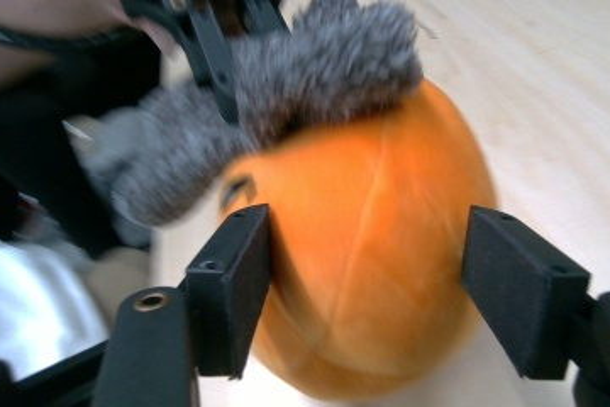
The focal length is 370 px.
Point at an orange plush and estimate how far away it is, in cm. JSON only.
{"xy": [370, 183], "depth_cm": 9.2}
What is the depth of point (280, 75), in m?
0.111
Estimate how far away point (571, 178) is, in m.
0.219
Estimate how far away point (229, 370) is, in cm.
7.0
